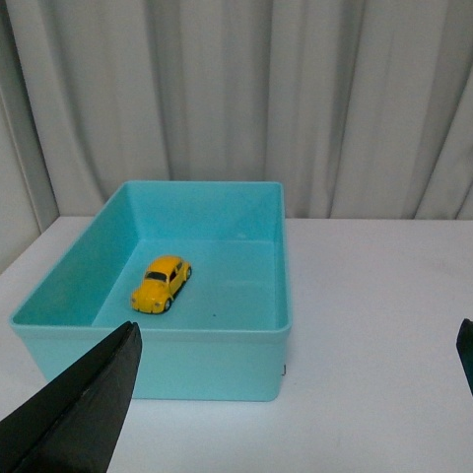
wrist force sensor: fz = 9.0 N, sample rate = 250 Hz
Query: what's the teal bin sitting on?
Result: a white table
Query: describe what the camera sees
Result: A yellow toy car lies in a teal plastic bin on a white table, with a pale curtain behind and dark gripper fingers at the edges.
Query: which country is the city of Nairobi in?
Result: Nairobi is in Kenya.
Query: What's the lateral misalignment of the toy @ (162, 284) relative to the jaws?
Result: Left 123 mm
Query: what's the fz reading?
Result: 9.0 N
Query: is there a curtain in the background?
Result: Yes, a pale grey curtain hangs behind the table.
